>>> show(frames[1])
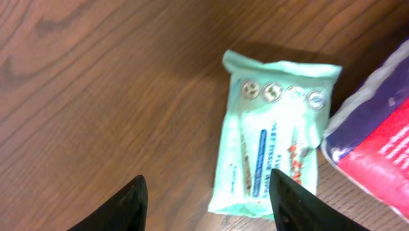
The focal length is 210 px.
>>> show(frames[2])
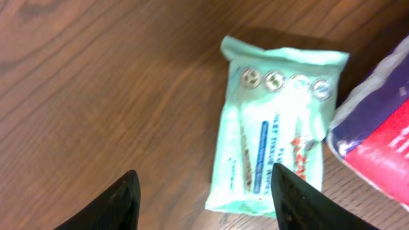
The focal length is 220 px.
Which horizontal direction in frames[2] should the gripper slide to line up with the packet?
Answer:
right
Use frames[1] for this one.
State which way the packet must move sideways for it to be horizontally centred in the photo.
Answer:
left
